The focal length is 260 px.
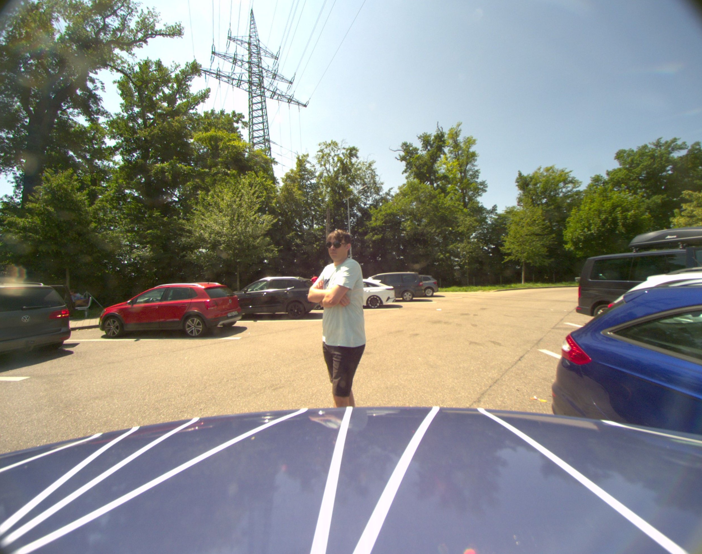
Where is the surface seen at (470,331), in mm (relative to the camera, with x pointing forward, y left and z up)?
(7322, -3448, -1550)

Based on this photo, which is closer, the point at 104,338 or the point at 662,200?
the point at 104,338

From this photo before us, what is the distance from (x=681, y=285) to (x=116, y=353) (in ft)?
34.0

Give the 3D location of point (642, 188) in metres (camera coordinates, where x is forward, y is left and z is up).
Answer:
(53.31, -60.36, 18.25)

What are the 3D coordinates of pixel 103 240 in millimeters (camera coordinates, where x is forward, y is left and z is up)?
(12658, 12244, 1826)

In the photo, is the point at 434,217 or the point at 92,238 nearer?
the point at 92,238

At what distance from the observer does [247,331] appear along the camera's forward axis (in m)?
8.06

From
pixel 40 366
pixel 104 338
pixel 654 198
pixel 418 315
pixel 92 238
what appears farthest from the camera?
pixel 654 198

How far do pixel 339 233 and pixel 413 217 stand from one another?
9257 millimetres

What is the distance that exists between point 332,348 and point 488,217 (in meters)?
42.7

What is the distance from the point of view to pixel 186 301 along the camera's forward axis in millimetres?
6977

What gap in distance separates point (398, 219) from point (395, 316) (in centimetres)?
2281

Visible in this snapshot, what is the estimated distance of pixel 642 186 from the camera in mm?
49290

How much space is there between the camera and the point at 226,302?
24.5ft

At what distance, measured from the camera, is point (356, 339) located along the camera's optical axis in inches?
81.1

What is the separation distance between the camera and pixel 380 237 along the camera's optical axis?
25516 millimetres

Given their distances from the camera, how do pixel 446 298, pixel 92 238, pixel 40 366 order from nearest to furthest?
pixel 40 366 → pixel 92 238 → pixel 446 298

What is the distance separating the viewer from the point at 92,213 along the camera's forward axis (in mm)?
12282

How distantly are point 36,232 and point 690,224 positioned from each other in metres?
34.1

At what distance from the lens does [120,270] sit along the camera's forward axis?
1862 cm

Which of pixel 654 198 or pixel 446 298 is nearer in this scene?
pixel 446 298

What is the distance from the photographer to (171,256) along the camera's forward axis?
1975cm

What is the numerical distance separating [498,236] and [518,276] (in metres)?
7.70
